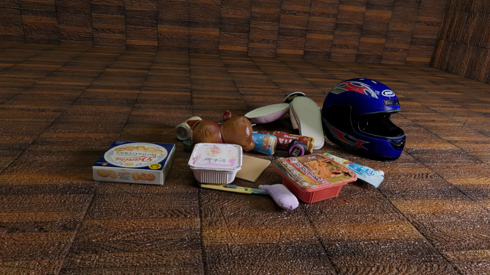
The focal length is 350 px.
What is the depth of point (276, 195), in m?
0.851
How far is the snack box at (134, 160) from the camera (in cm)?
97.7
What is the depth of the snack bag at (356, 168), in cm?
105.3
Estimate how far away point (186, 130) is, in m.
1.197
